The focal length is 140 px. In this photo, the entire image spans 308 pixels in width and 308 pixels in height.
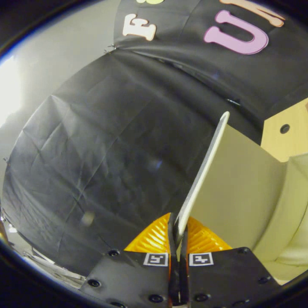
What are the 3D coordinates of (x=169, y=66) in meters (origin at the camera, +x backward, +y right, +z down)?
(-0.737, 0.069, -0.644)

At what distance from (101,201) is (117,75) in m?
0.800

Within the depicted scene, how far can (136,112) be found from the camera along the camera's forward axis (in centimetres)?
68.2

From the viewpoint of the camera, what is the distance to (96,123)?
650 millimetres

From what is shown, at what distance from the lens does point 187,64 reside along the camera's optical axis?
2.287 feet

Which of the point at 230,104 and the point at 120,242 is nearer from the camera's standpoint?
the point at 120,242

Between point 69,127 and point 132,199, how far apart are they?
0.522 metres

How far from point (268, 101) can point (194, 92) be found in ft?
1.488

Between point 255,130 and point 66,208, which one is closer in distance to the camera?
point 66,208

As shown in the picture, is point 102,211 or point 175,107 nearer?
point 102,211

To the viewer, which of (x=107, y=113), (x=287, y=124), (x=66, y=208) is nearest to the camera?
(x=287, y=124)

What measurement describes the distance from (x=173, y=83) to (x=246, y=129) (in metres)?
0.544

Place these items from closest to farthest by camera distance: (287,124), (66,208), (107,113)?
1. (287,124)
2. (66,208)
3. (107,113)

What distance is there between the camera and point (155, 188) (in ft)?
1.978

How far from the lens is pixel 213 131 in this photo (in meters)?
0.699

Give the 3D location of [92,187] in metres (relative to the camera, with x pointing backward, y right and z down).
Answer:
(-0.575, -0.284, 0.166)

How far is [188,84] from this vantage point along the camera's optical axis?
720 mm

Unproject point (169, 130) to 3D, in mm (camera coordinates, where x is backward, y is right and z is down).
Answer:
(-677, 74, -136)

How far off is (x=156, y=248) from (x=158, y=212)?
54.7 cm

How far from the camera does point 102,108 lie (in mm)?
669

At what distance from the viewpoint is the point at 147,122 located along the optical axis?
675 mm

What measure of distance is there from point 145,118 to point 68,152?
431 mm

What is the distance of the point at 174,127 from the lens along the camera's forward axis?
683 millimetres
